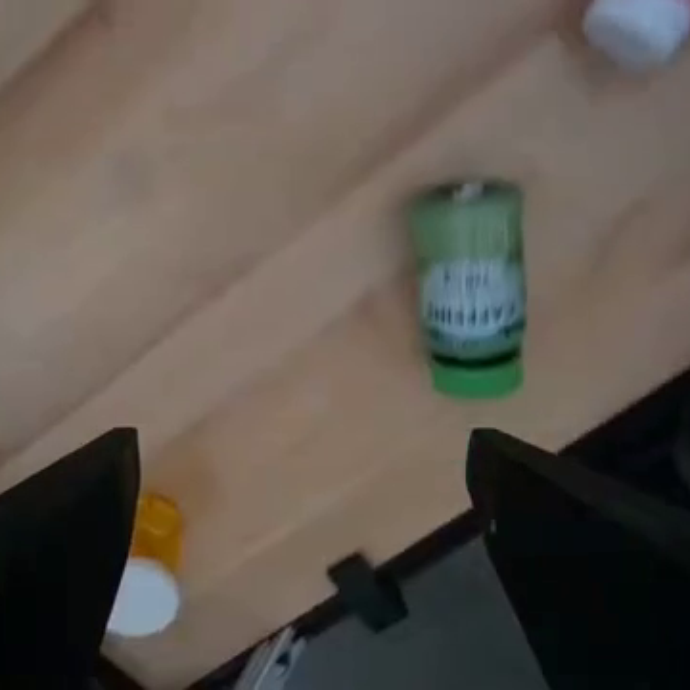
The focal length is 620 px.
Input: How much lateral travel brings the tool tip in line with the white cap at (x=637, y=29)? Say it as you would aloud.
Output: right by fourteen centimetres
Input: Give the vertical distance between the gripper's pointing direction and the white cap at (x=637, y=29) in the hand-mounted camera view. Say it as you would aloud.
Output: up by nine centimetres
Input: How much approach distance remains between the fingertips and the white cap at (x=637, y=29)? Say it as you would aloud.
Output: eighteen centimetres
